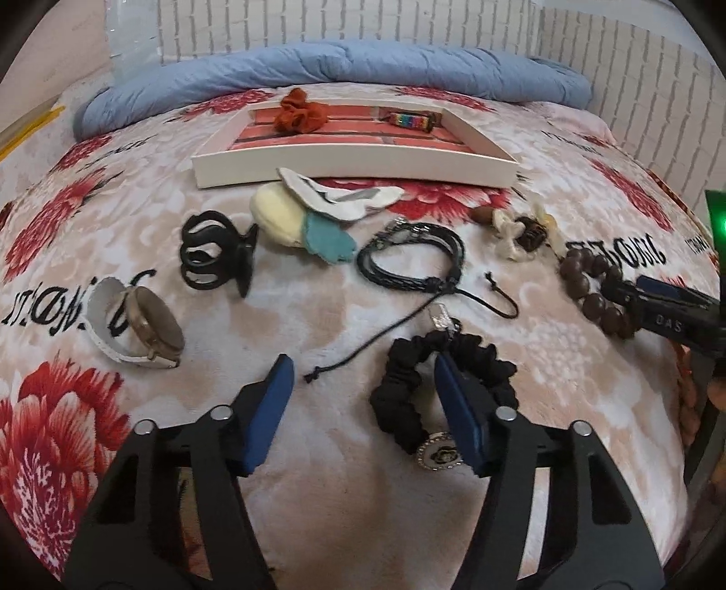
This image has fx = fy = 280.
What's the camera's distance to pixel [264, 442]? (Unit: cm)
I'd estimate 7.6 cm.
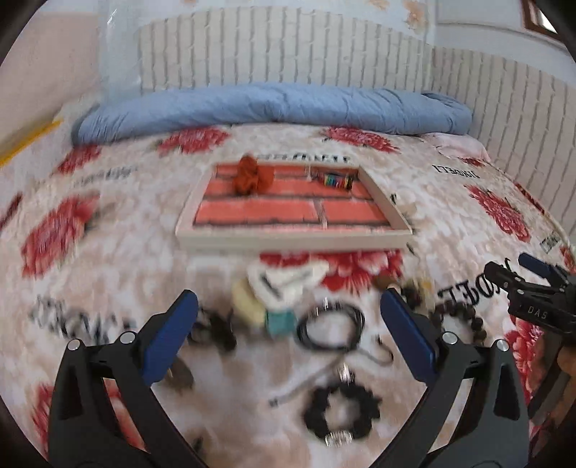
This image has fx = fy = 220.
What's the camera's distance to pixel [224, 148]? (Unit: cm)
I'd estimate 57.3 cm.
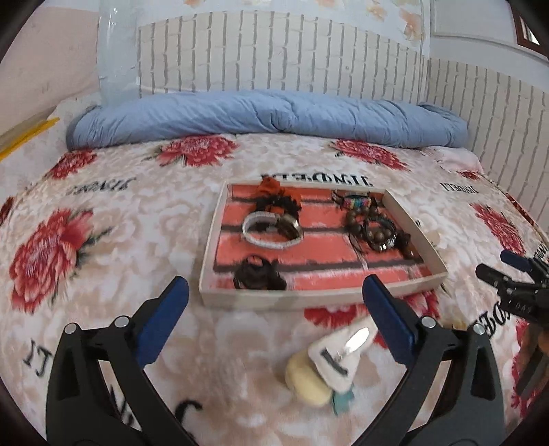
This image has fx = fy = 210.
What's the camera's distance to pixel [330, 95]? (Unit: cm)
I'd estimate 83.7 cm.
